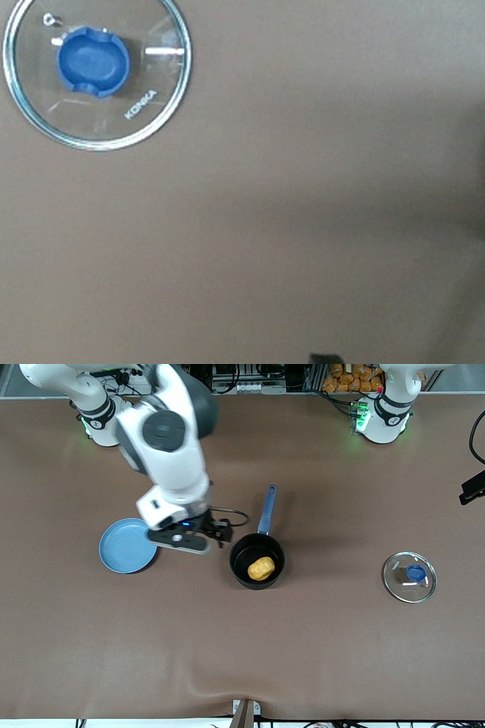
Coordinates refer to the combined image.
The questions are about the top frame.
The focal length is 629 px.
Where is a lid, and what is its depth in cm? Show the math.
Location: (97, 60)
Endpoints: (3, 56), (190, 56)
Size in the image = 190 - 3 = 187 px
Physical size: about 17.2 cm
Distance = focal length * physical size / size in the image = 629 * 17.2 / 187 = 57.9 cm
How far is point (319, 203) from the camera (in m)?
0.615
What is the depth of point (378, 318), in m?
0.640
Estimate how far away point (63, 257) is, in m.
0.624
